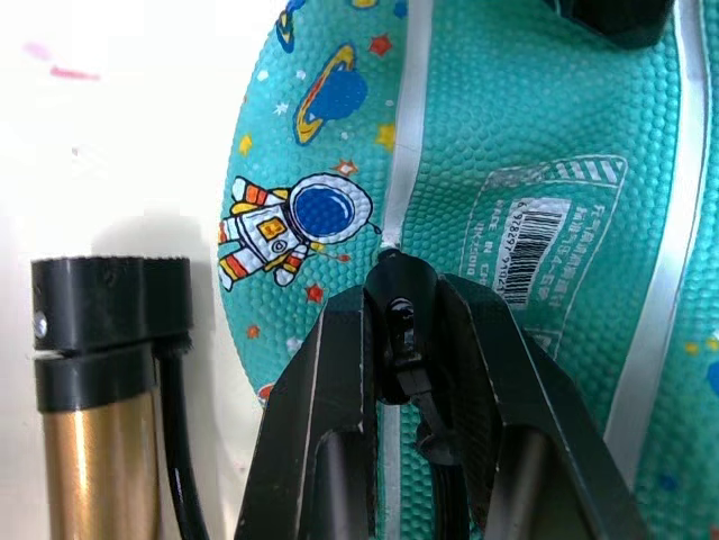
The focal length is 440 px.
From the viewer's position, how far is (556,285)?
9.4cm

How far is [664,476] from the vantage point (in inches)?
2.85

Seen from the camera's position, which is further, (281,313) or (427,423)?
(281,313)

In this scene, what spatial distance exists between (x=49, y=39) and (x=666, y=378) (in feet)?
0.61

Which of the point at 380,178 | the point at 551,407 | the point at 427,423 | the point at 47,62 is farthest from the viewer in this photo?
the point at 47,62

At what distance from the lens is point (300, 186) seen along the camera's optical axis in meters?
0.11

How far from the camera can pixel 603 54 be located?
9.4 cm

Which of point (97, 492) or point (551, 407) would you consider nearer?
point (551, 407)

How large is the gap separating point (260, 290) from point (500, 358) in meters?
0.07

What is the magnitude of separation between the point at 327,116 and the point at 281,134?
14 millimetres

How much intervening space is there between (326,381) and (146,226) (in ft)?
0.32

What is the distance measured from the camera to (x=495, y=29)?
9.9cm

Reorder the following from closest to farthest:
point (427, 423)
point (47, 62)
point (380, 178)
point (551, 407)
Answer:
point (551, 407)
point (427, 423)
point (380, 178)
point (47, 62)

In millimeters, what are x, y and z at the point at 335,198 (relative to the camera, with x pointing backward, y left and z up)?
(-109, 6, 16)

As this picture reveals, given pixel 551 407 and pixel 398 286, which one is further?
pixel 398 286

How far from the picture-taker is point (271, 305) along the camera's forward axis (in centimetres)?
11.6

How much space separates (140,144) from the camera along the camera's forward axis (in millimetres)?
140

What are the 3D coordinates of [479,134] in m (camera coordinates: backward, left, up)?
(-0.102, -0.027, 0.030)

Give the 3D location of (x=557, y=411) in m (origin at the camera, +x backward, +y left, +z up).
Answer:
(-0.061, -0.028, -0.021)

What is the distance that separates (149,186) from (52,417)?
0.07 meters

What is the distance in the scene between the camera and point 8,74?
0.431 ft

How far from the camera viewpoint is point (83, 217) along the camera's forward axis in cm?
13.4
